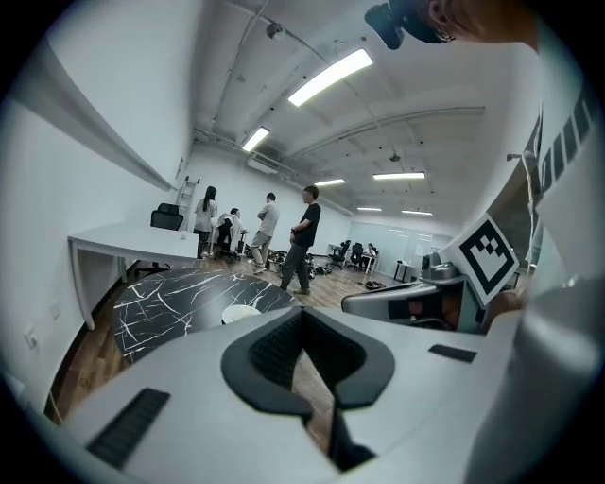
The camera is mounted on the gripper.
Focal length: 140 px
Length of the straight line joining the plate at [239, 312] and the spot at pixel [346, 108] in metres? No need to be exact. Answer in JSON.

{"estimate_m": 3.3}

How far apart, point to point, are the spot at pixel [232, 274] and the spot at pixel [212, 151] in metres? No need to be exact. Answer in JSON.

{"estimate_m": 4.5}

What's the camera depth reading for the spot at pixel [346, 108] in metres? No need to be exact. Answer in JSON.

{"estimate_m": 2.0}

